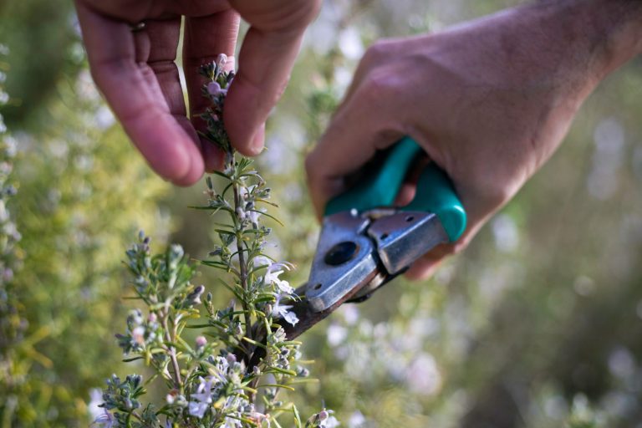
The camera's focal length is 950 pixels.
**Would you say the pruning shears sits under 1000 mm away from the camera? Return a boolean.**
True

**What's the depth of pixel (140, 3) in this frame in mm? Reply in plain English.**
Roughly 369 mm from the viewpoint.

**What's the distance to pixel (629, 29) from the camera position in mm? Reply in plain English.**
525 mm, roughly.

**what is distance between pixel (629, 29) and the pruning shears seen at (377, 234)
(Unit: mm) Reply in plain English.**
That's roughly 185 mm.

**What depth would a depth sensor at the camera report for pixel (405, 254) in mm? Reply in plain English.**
Estimated at 482 mm.

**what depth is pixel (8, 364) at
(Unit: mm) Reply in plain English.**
Its depth is about 508 mm.

